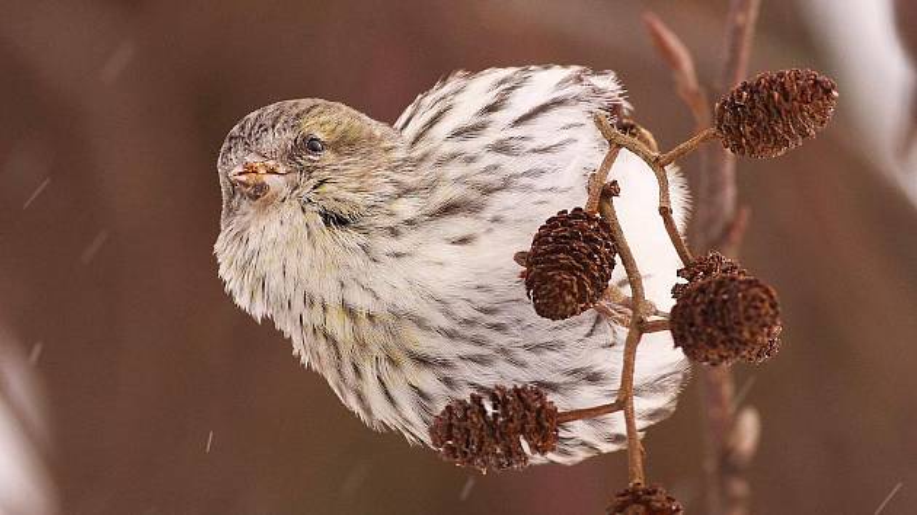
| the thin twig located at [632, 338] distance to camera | 9 inches |
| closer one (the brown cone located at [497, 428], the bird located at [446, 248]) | the brown cone |
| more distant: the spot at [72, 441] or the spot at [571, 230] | the spot at [72, 441] |
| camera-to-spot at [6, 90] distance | 14 inches |
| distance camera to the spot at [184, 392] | 14 inches |
